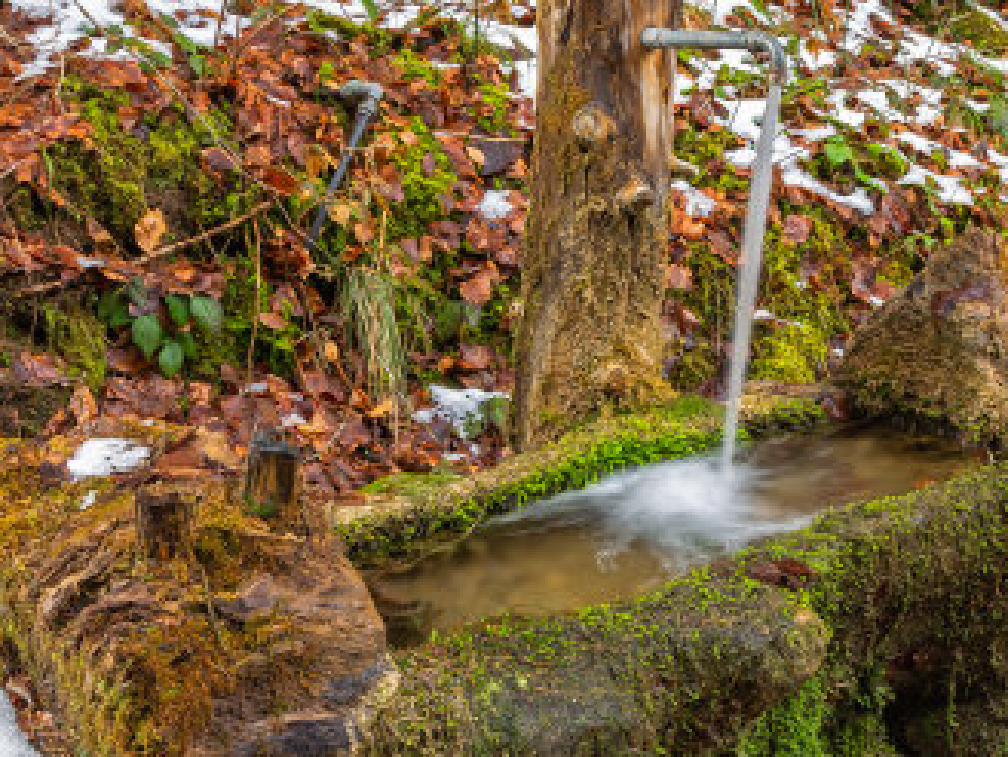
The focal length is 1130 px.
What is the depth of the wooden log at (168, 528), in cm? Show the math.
Edge pixels: (164, 487), (164, 561)
Actual size ≈ 13.6 cm
Size in pixels = 561 - 487 = 74 px
Depth = focal length * actual size / size in pixels = 1130 * 13.6 / 74 = 207.7 cm
